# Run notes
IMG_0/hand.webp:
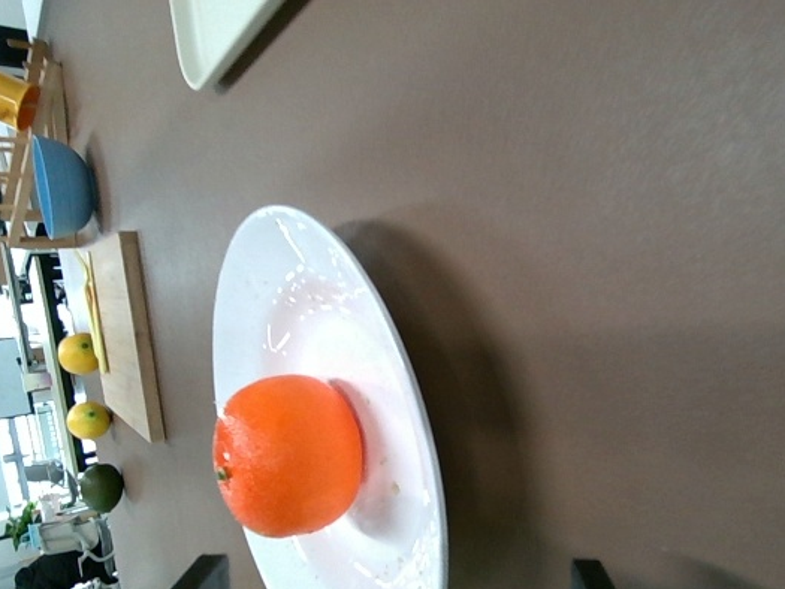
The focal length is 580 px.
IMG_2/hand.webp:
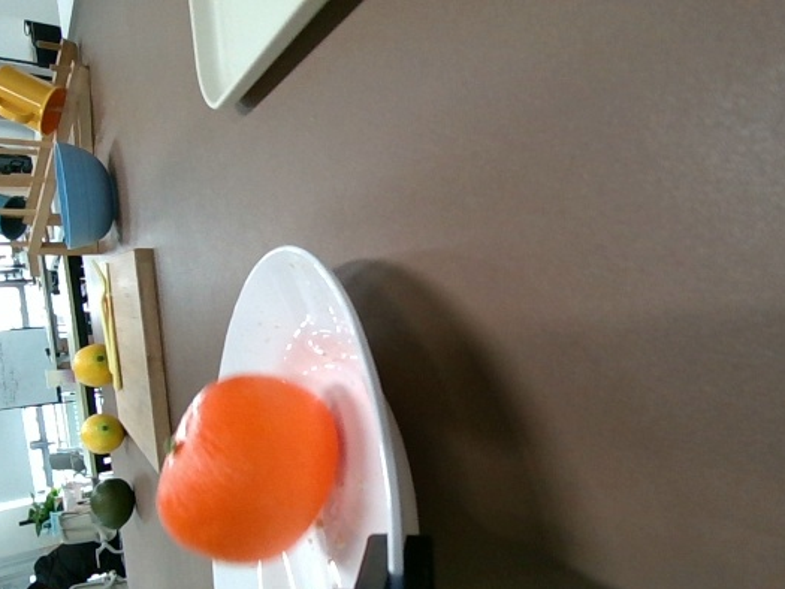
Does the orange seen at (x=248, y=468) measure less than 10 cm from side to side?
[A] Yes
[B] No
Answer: [A]
